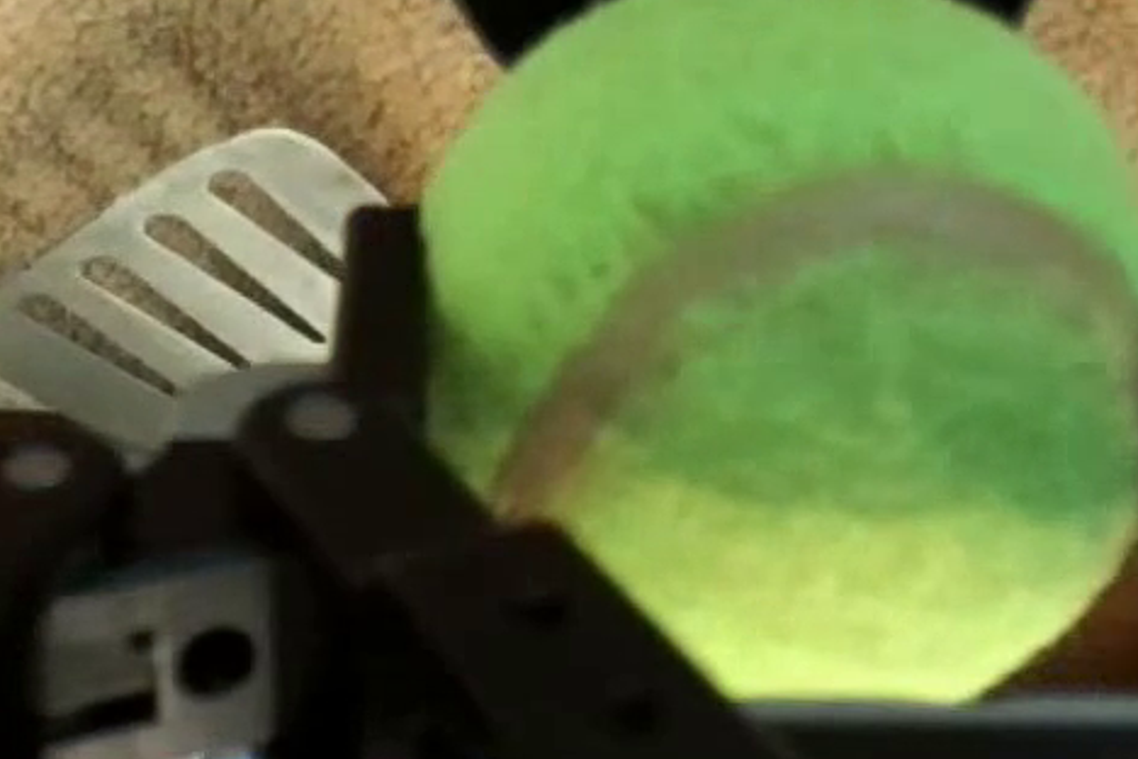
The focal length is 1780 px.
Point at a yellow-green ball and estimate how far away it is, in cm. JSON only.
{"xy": [789, 161], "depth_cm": 13.2}
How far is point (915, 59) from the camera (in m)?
0.139
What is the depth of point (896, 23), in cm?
14.2
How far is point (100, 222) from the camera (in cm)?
25.1
